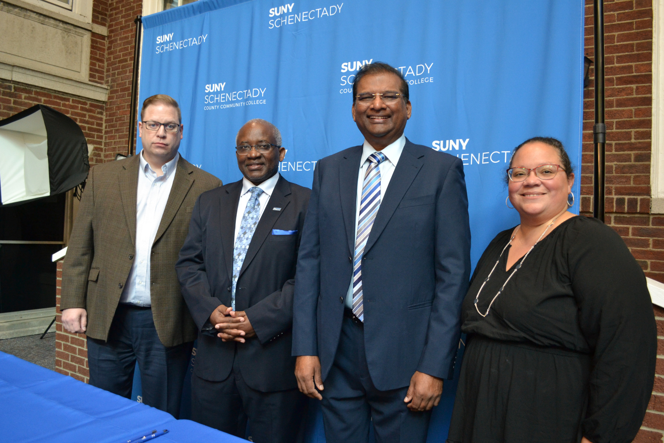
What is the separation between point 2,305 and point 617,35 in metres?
6.61

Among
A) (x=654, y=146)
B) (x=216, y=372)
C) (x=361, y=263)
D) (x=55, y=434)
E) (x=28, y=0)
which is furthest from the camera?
(x=28, y=0)

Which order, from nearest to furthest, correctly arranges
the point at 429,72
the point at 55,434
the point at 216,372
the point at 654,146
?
the point at 55,434
the point at 216,372
the point at 429,72
the point at 654,146

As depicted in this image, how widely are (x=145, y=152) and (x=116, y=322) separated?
847 mm

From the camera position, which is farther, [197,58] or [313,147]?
[197,58]

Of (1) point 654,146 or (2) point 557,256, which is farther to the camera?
(1) point 654,146

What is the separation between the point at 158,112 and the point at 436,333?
64.8 inches

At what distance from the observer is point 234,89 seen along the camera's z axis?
2.98 meters

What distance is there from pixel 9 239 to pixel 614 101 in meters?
6.29

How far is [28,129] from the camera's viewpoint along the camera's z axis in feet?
14.4

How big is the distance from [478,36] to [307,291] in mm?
1473

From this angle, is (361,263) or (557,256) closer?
(557,256)

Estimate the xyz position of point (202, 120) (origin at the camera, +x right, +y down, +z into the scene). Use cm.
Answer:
(-91, -71, 308)

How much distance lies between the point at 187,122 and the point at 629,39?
328cm

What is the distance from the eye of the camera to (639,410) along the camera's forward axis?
1.13m

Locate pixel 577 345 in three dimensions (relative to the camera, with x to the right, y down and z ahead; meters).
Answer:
(0.67, 0.34, 1.21)

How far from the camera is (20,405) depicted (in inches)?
45.1

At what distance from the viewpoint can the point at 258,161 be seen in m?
2.02

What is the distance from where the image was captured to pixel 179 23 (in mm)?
3268

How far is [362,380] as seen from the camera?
1.53 m

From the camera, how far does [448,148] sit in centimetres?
216

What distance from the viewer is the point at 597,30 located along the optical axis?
1.90 meters

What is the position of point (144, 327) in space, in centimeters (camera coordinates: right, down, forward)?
(-89, 50, 208)
